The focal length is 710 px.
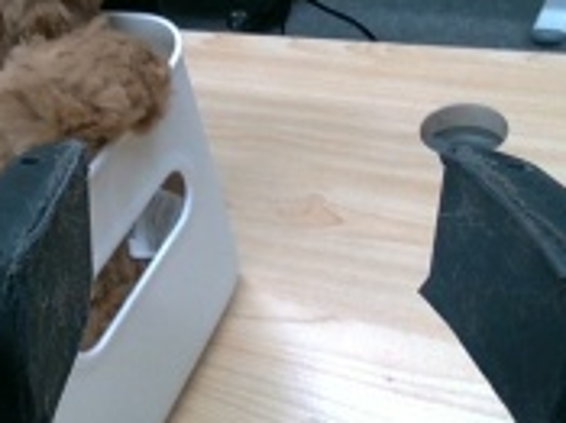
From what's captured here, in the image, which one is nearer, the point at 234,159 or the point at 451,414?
the point at 451,414

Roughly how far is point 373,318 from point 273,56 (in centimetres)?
25.1

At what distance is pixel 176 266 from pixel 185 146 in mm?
50

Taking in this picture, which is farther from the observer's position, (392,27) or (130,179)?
(392,27)

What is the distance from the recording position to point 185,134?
11.09 inches

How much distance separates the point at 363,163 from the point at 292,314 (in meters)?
0.115

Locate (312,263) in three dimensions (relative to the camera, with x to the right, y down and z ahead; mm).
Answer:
(14, 27, 375)

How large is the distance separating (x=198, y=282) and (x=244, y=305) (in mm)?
53

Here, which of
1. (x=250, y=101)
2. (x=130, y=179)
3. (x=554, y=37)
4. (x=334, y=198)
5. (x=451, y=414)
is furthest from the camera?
(x=554, y=37)

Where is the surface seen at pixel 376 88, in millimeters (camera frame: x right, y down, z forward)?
(61, -82, 474)

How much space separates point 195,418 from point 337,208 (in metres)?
0.142

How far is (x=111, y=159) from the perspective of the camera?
232mm

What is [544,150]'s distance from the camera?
40.6cm

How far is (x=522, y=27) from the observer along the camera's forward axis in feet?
5.228

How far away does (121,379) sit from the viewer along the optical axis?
268 millimetres

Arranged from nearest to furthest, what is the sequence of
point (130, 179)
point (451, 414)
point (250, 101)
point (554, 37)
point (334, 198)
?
point (130, 179), point (451, 414), point (334, 198), point (250, 101), point (554, 37)

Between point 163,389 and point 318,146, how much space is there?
0.195m

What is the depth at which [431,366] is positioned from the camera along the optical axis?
0.322m

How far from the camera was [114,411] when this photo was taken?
10.65 inches

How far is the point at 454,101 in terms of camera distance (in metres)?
0.451

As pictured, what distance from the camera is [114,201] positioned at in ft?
0.789

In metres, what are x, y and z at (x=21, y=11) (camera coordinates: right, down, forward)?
(-0.094, -0.072, 0.239)

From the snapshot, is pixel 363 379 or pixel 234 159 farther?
pixel 234 159
